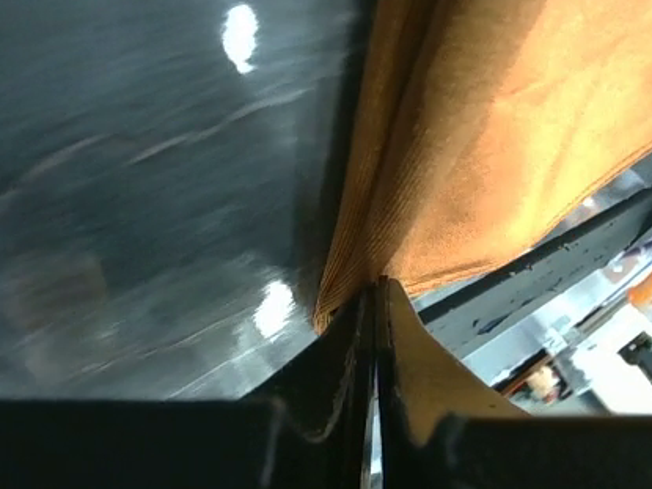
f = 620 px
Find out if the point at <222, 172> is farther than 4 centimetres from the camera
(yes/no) yes
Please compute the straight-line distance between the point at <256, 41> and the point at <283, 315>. 8 centimetres
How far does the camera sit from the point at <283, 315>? 14 centimetres
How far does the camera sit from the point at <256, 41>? 6 centimetres
